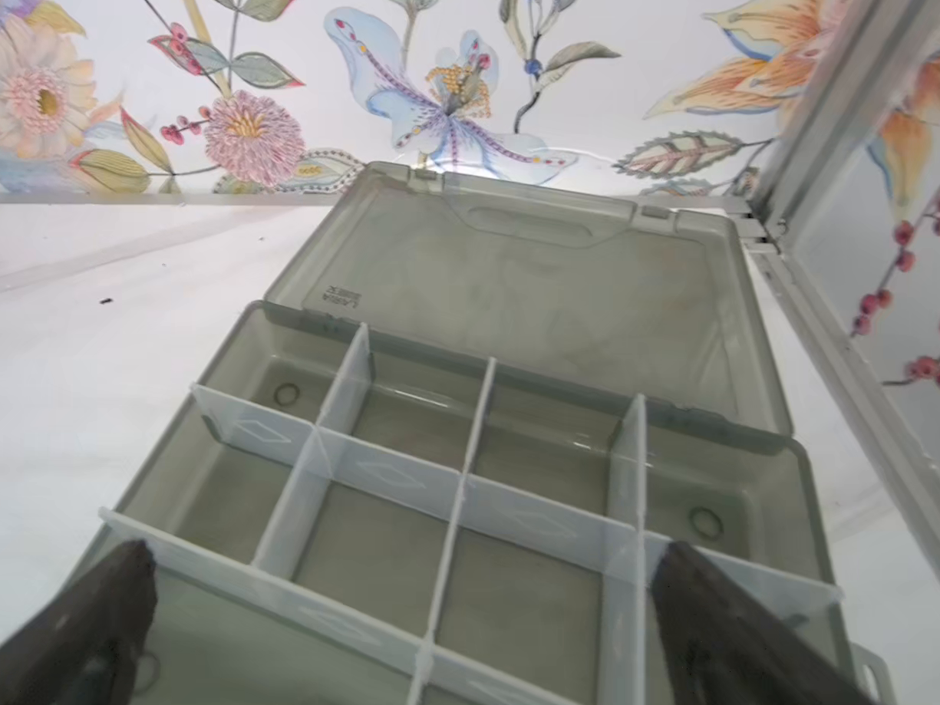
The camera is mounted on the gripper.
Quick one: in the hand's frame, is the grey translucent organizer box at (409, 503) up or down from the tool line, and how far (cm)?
Down by 12.7 cm
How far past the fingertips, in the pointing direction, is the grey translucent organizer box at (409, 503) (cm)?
About 13.3 cm
